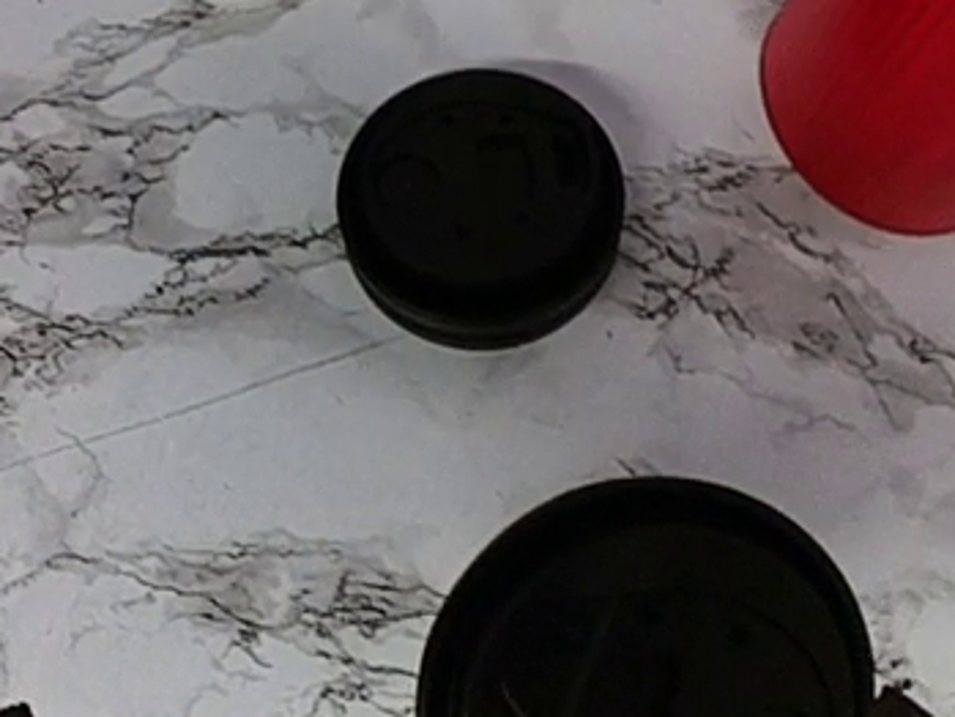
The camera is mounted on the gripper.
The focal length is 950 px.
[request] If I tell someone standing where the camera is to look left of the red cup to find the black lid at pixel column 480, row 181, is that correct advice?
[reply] yes
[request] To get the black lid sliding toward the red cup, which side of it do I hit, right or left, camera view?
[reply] left
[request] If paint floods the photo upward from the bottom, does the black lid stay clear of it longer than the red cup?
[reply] no
